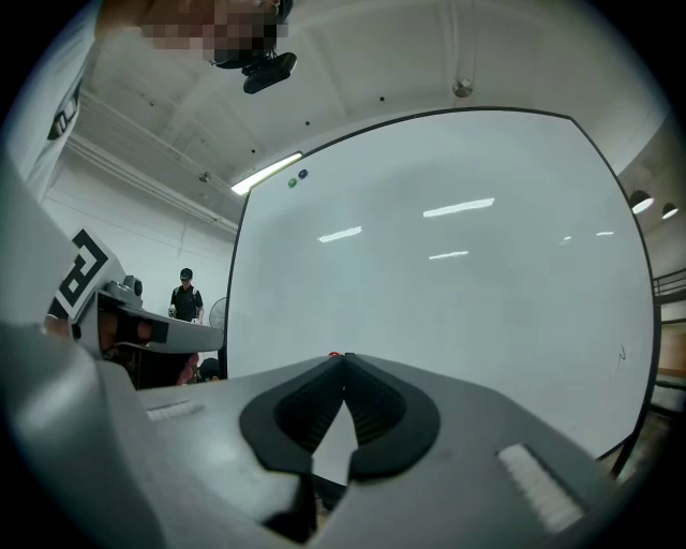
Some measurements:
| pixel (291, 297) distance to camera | 34.1cm |
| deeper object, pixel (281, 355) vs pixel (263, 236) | pixel (263, 236) |
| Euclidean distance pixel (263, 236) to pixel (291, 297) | 22.2cm |
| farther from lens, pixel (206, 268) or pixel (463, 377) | pixel (206, 268) |
